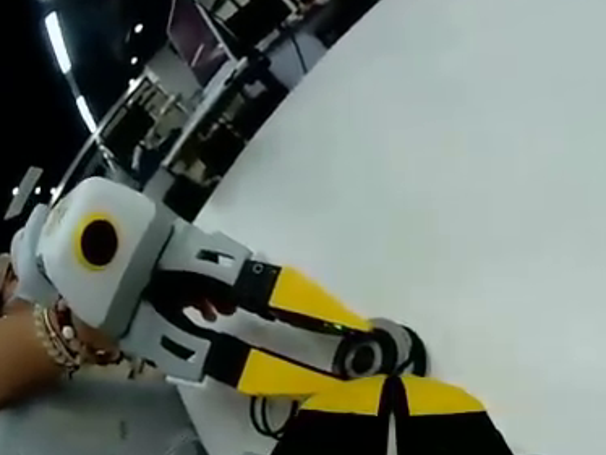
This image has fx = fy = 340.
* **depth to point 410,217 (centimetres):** 19.4
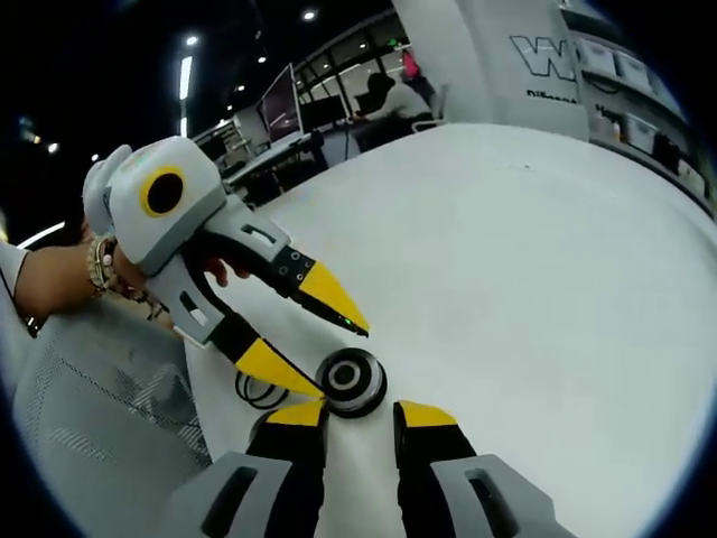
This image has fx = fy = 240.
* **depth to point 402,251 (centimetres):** 23.2
